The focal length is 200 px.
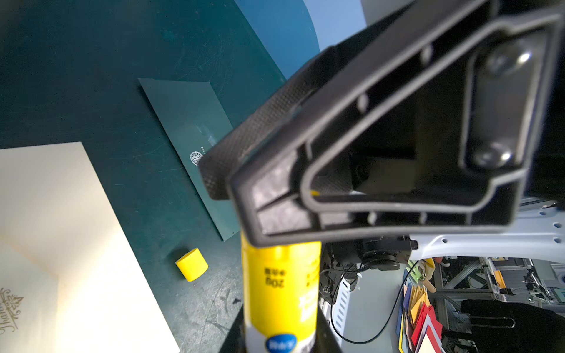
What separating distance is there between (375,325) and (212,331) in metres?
0.379

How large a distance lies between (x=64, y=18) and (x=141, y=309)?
29.7cm

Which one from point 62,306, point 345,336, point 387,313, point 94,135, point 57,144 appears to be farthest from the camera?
point 387,313

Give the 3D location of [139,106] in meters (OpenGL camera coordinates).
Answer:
(-0.169, 0.093, -0.238)

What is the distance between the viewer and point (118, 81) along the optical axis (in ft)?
0.756

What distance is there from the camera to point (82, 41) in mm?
218

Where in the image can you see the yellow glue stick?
(281,287)

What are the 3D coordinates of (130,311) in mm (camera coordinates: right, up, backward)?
(-138, -106, -182)

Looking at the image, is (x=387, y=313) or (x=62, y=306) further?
(x=387, y=313)

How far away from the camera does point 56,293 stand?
15.6cm

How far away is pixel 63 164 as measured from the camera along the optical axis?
0.180 metres

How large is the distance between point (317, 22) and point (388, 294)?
0.637 m

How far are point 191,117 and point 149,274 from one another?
192mm

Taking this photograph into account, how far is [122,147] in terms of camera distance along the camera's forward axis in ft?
0.704

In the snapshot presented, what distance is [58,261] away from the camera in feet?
0.531

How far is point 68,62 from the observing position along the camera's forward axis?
20.4 centimetres

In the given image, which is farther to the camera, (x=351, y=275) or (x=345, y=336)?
(x=351, y=275)

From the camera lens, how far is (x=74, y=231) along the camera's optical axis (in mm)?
173
